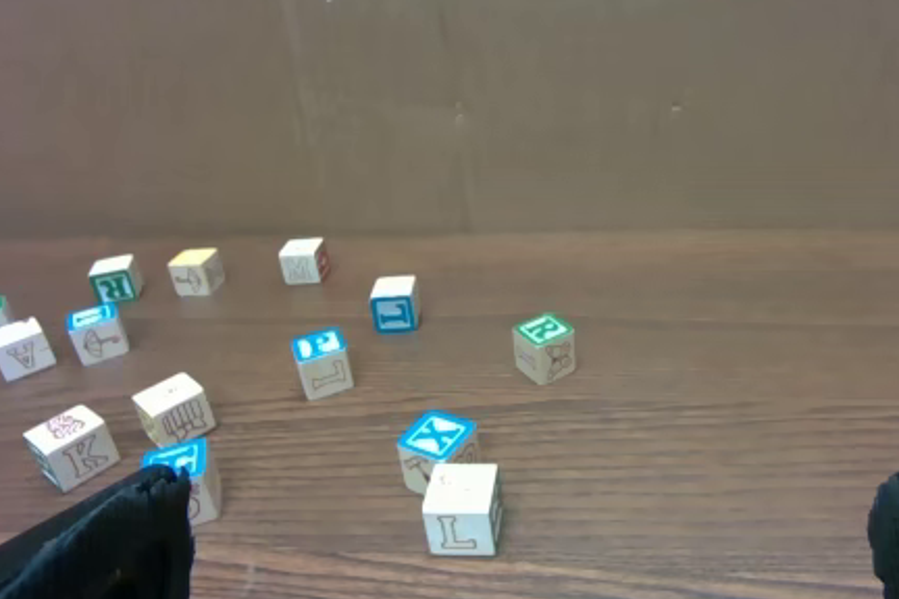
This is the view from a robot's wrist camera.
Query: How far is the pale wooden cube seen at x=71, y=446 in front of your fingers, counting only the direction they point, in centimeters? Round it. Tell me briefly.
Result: Roughly 21 cm.
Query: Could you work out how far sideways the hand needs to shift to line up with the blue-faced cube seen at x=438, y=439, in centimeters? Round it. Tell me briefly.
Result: Roughly 6 cm left for the blue-faced cube seen at x=438, y=439.
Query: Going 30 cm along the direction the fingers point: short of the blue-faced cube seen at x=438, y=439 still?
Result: No.
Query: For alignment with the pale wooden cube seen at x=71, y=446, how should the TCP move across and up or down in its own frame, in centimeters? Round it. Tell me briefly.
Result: Shift 26 cm left and 17 cm down.
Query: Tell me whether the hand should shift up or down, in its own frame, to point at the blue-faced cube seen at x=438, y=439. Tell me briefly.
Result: Move the gripper down.
